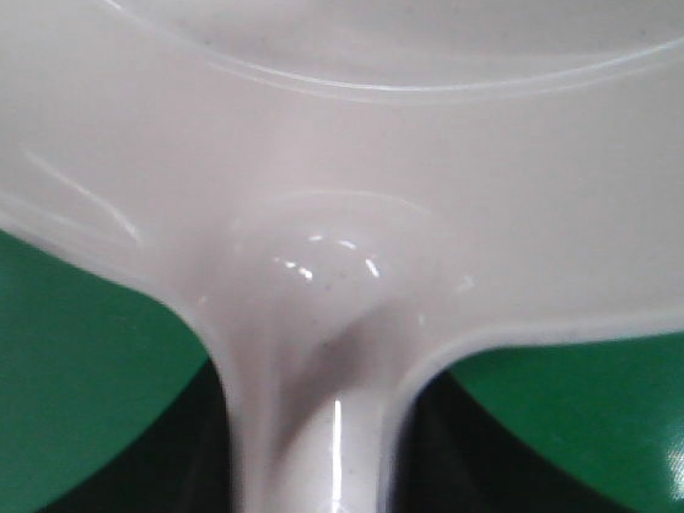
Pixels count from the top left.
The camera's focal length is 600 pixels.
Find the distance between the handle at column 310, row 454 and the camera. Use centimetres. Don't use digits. Eleven centimetres.
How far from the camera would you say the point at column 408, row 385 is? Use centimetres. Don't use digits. Eleven centimetres.
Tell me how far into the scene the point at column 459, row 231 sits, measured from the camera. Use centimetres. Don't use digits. Eleven centimetres.
